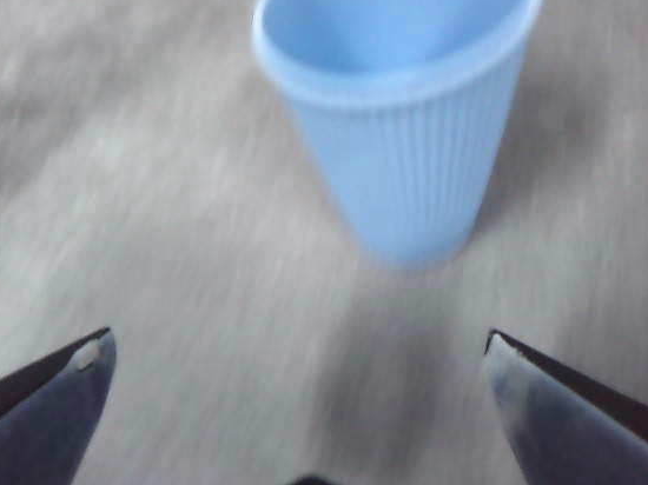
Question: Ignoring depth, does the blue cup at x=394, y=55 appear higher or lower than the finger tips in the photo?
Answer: The blue cup at x=394, y=55 is higher in the photo.

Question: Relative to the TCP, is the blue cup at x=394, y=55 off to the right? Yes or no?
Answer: yes

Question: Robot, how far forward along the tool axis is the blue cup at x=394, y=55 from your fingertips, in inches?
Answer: Along the gripper's pointing direction, the blue cup at x=394, y=55 lies ahead of the fingertips by 4 inches.

